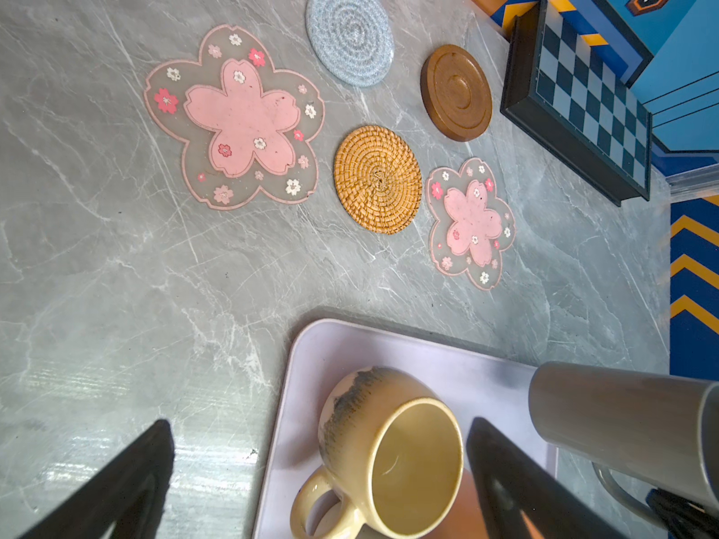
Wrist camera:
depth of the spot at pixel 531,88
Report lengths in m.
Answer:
Approximately 0.41 m.
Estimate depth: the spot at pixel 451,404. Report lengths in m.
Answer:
Approximately 0.35 m.
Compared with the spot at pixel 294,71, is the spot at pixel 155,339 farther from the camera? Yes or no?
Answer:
No.
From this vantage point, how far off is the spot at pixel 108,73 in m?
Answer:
Approximately 0.20 m.
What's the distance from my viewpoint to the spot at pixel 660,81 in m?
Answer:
Approximately 0.54 m.
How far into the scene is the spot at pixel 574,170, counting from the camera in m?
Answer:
Approximately 0.52 m.
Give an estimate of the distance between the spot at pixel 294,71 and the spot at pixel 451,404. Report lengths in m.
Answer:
Approximately 0.36 m.
